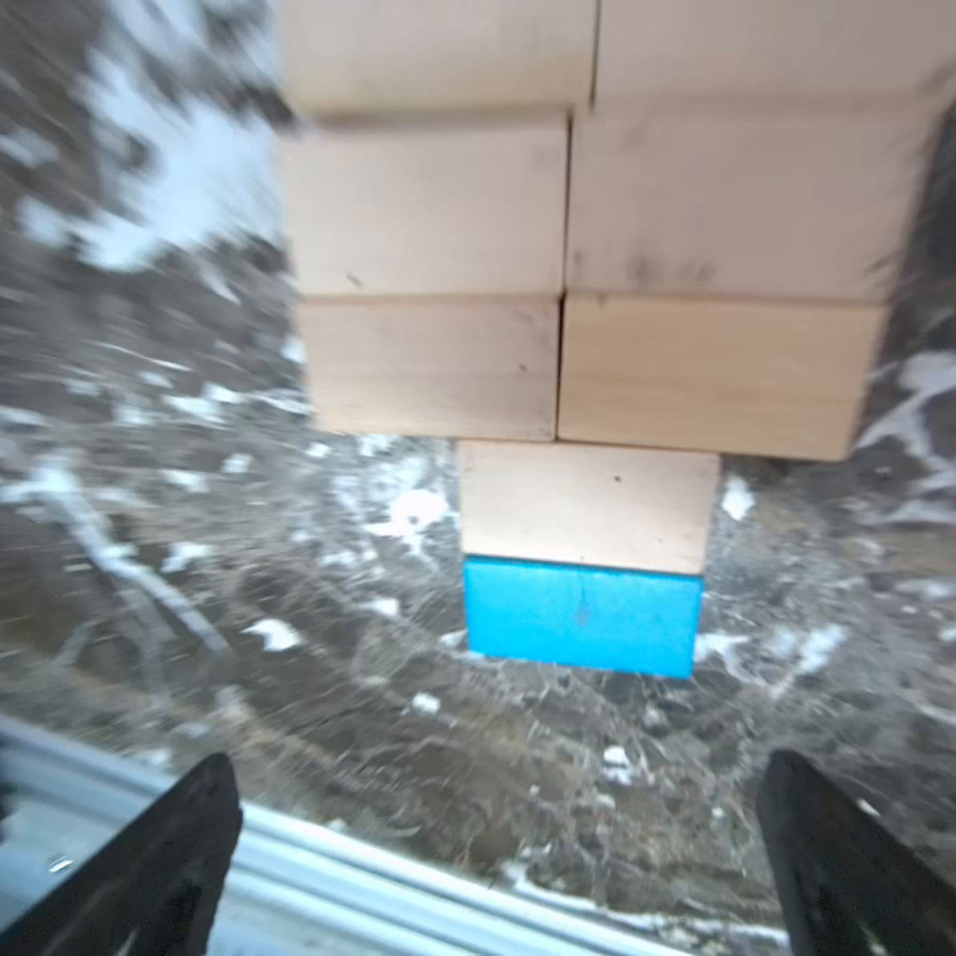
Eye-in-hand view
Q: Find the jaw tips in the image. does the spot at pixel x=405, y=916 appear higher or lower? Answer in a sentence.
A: In the image, the spot at pixel x=405, y=916 appears lower than the jaw tips.
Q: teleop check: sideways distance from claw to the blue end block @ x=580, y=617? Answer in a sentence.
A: Laterally, the blue end block @ x=580, y=617 lies away from the gripper tips by 2.0 centimeters to the right.
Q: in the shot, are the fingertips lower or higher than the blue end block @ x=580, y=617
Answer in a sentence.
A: In the shot, the fingertips appear lower than the blue end block @ x=580, y=617.
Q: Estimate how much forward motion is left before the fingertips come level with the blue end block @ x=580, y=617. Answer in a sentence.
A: The forward offset of the blue end block @ x=580, y=617 from the gripper's fingertips along the gripper's axis is 4.6 centimeters.
